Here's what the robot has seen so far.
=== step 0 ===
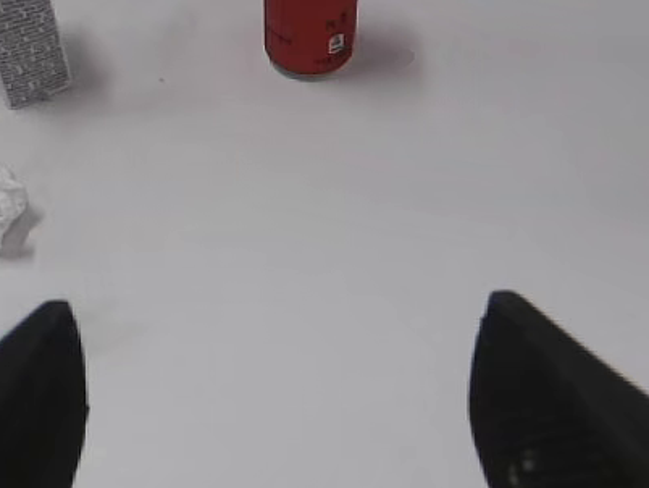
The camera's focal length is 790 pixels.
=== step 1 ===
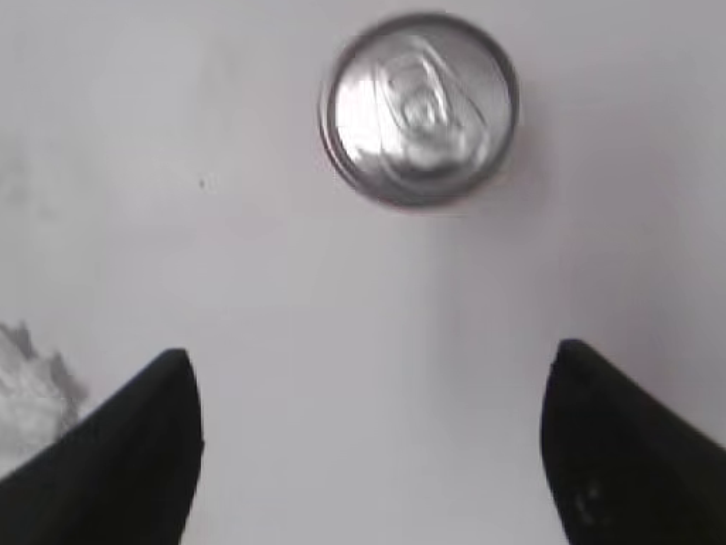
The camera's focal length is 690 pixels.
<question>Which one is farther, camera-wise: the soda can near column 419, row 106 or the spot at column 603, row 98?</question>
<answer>spot at column 603, row 98</answer>
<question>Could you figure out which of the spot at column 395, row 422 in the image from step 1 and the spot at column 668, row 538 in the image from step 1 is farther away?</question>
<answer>spot at column 395, row 422 in the image from step 1</answer>
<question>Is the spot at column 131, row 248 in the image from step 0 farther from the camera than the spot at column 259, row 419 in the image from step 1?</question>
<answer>yes</answer>
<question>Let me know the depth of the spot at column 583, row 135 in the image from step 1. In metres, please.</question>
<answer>0.318</answer>
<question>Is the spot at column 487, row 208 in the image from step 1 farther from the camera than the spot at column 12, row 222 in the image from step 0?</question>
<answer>no</answer>
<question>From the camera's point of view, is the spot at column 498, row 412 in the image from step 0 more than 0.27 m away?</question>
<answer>no</answer>
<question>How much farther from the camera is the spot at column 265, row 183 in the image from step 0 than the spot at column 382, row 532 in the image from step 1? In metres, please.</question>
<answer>0.076</answer>
